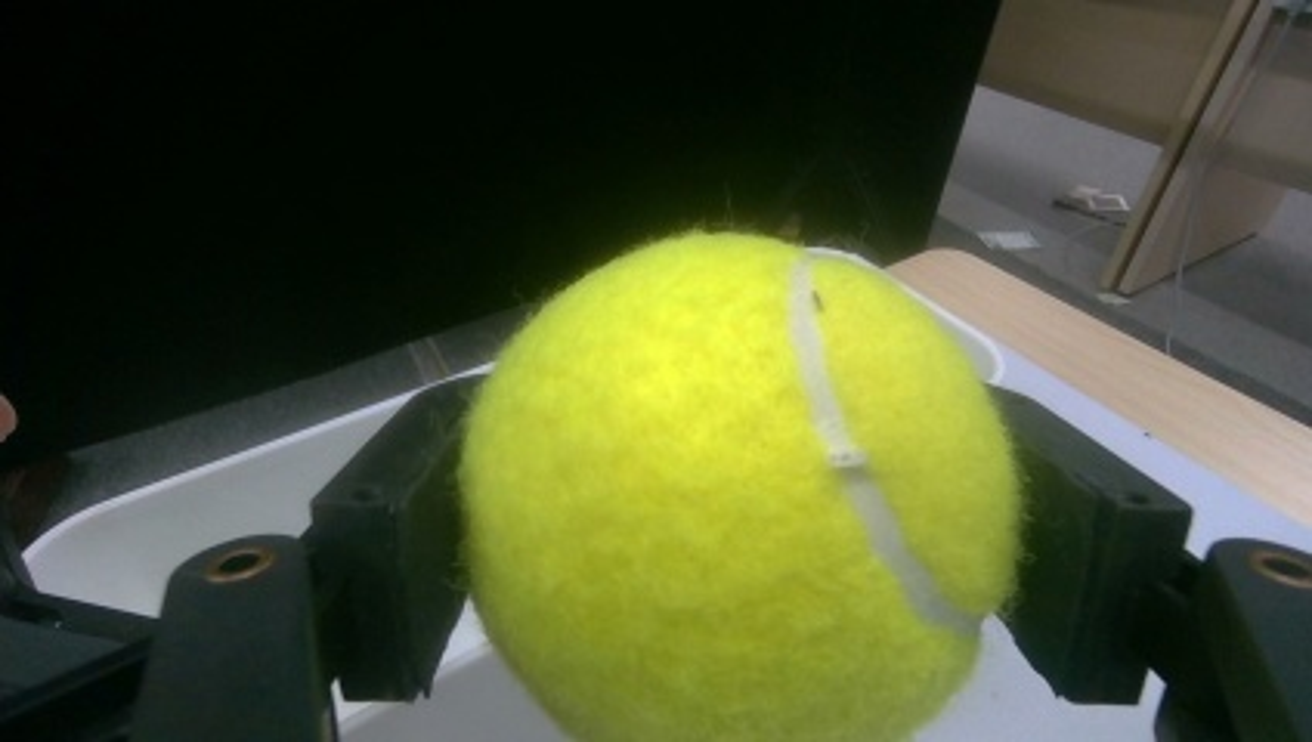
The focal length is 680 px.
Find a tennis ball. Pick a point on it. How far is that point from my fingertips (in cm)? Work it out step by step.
Where the fingertips would meet: at (708, 410), depth ≈ 11.2 cm
Tennis ball: at (741, 474), depth ≈ 6.1 cm
Ahead = object depth - fingertip depth = 6.1 - 11.2 = -5.1 cm
Right of the fingertips ≈ -0.1 cm
Down from the fingertips ≈ 0.3 cm
Distance = √(ahead² + right² + down²) = √((-5.1)² + (-0.1)² + 0.3²) = 5.1 cm
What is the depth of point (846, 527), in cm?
6.2
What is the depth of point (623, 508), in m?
0.062
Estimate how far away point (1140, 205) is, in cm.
143.8
